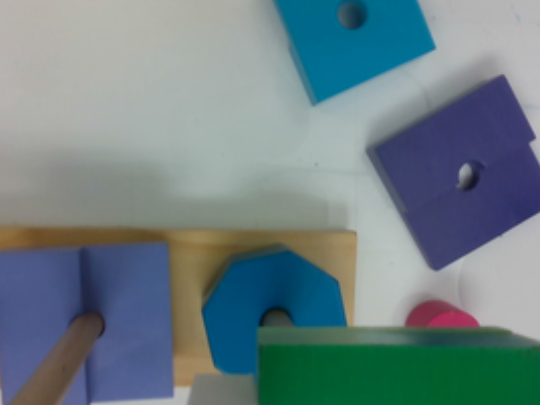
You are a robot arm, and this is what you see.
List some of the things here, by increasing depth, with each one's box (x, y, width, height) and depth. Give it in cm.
- blue octagonal block: [204, 246, 143, 129], 30.5 cm
- pink cylinder: [405, 300, 75, 28], 34.8 cm

